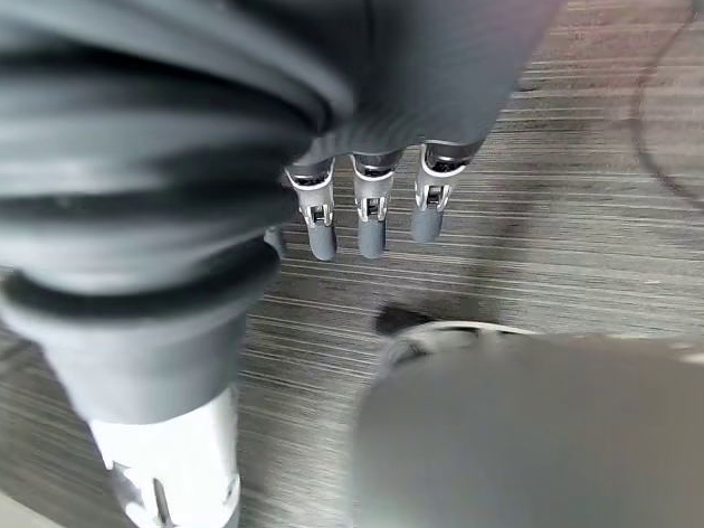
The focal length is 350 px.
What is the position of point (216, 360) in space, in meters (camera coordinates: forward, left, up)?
(0.065, 0.026, -0.018)

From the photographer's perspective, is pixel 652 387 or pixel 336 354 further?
pixel 336 354

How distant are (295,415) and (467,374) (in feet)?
2.105

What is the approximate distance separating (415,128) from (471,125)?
0.020 m

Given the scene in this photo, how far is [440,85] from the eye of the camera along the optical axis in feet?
0.289

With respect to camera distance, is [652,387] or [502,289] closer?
[652,387]

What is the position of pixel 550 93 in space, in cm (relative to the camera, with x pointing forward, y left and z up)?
(62.2, -32.9, 28.3)

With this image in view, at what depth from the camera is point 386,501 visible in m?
0.084

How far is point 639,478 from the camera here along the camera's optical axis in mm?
83

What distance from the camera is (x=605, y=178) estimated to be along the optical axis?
0.593 m

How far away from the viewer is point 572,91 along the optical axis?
61.5 cm

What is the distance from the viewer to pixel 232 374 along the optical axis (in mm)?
74

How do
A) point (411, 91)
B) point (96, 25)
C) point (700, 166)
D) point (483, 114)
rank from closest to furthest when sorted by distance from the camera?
point (96, 25), point (411, 91), point (483, 114), point (700, 166)

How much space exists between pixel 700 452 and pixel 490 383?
5.1 cm

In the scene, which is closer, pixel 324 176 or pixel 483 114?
pixel 483 114

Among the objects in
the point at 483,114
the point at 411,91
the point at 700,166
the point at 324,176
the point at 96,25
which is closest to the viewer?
the point at 96,25

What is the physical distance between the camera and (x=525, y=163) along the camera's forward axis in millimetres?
619

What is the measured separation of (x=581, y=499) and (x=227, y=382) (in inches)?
3.27

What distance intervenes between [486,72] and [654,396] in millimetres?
102

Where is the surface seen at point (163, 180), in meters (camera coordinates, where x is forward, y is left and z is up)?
(0.046, 0.025, 0.011)

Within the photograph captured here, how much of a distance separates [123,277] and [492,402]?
0.337 feet

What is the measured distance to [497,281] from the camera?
2.016 feet

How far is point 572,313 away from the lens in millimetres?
586
